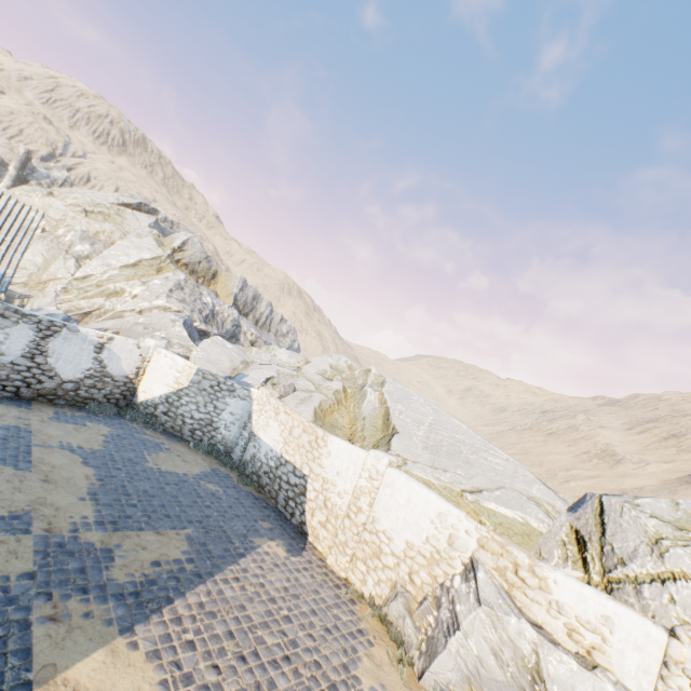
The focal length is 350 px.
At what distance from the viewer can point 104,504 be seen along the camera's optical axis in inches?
318

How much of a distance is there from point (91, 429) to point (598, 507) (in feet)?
50.0

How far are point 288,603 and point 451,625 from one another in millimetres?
3297

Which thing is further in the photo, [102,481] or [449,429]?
[449,429]

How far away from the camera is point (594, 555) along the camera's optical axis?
766cm

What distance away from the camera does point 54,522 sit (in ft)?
22.7

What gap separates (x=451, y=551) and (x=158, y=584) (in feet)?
19.4

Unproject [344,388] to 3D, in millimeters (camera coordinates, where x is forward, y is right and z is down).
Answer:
(20688, -32, 2554)

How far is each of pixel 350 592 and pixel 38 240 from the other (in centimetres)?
3967

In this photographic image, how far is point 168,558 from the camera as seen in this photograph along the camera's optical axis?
716 centimetres

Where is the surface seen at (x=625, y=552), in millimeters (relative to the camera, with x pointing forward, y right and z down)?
(7195, 5835, 4306)

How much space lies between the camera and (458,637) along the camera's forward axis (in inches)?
253

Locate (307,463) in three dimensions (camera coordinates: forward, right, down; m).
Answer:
(11.34, -1.26, 3.88)

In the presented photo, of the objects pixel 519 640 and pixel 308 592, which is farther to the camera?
pixel 308 592

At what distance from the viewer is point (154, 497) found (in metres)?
9.23

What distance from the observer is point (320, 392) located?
1884 centimetres

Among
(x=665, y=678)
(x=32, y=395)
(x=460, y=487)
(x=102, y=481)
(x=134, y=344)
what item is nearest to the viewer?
(x=665, y=678)

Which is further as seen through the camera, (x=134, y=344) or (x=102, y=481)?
(x=134, y=344)

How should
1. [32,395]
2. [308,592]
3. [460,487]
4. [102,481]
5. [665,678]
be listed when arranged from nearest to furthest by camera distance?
[665,678] < [308,592] < [102,481] < [460,487] < [32,395]

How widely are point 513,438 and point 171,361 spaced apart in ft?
238

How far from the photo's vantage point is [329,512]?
33.1 feet

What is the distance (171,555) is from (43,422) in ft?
23.6

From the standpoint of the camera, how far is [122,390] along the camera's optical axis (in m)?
14.7
